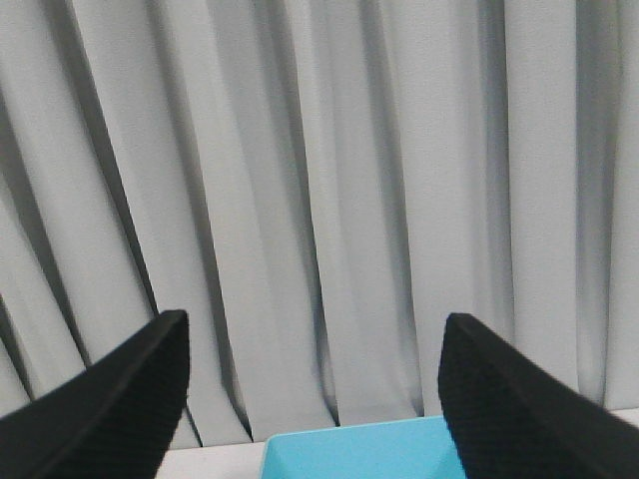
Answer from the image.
Question: What is the distance between the camera and pixel [72, 374]? Answer in centimetres.
Answer: The camera is 68.6 cm from pixel [72, 374].

Question: I'm trying to figure out if pixel [386, 34] or pixel [343, 310] is closer to the camera. Which?
Answer: Pixel [386, 34] is nearer the lens.

Question: Please give distance of pixel [343, 310] from pixel [481, 16]. Answer in centimetres.
Answer: 36.0 cm or so.

